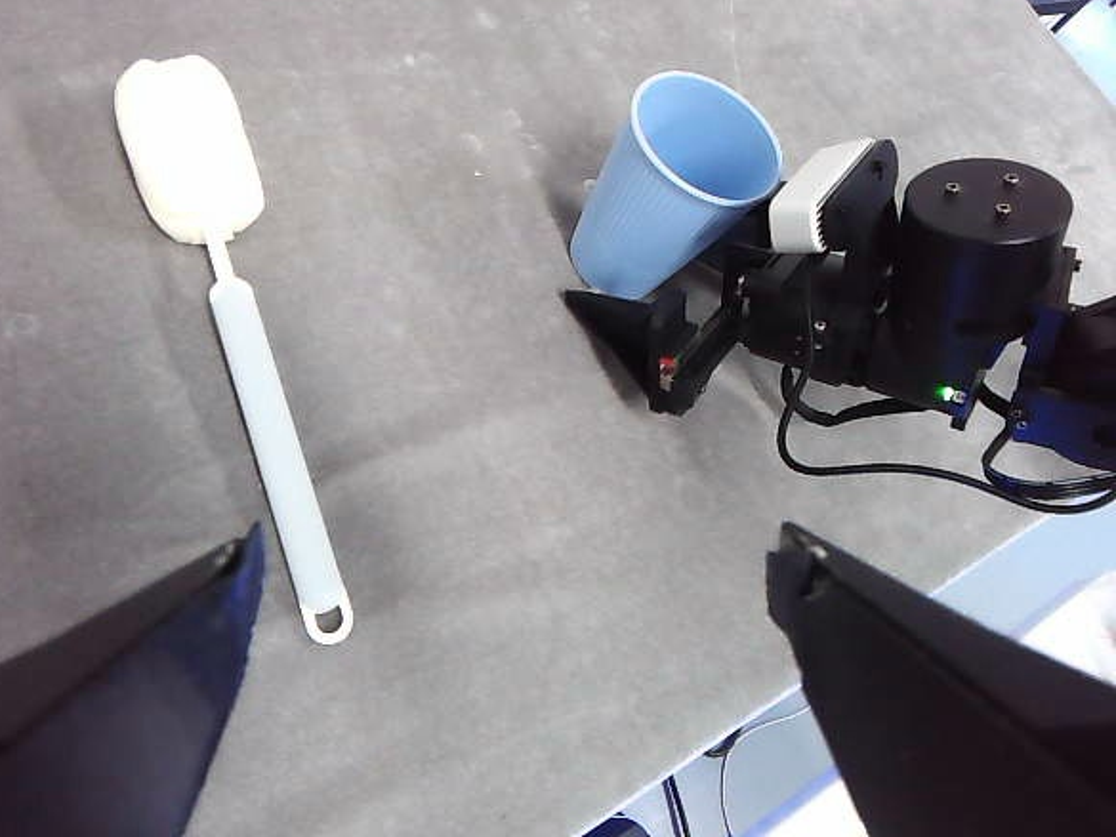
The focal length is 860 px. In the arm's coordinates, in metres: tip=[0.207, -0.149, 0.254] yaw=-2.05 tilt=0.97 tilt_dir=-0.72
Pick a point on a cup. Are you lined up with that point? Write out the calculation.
Cup: at (668, 180)
Spot straight below the gripper: (310, 782)
Offset right in the image ≈ 0.114 m
Offset up in the image ≈ 0.238 m
Image right, in the arm's axes = (cos(yaw), sin(yaw)) = (cos(-2.05), sin(-2.05)) = (-0.461, -0.887)
Image up, in the arm's axes = (-sin(yaw), cos(yaw)) = (0.887, -0.461)
Move = offset right * image right + offset up * image up = 0.114 * (-0.461, -0.887) + 0.238 * (0.887, -0.461) = (0.159, -0.211) m
Target = tip + move = (0.207, -0.149) + (0.159, -0.211) = (0.366, -0.360) m
Distance to move = sqrt(0.159^2 + (-0.211)^2) = 0.264 m
Lined up (within 0.02 m)? 0.264 >= 0.02, so no
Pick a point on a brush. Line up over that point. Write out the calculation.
Brush: at (260, 418)
Spot straight below the gripper: (310, 782)
Offset right in the image ≈ -0.041 m
Offset up in the image ≈ 0.136 m
Image right, in the arm's axes = (cos(yaw), sin(yaw)) = (cos(-2.05), sin(-2.05)) = (-0.461, -0.887)
Image up, in the arm's axes = (-sin(yaw), cos(yaw)) = (0.887, -0.461)
Move = offset right * image right + offset up * image up = -0.041 * (-0.461, -0.887) + 0.136 * (0.887, -0.461) = (0.140, -0.026) m
Target = tip + move = (0.207, -0.149) + (0.140, -0.026) = (0.347, -0.175) m
Distance to move = sqrt(0.140^2 + (-0.026)^2) = 0.142 m
Lined up before moving (within 0.02 m)? 0.142 >= 0.02, so no
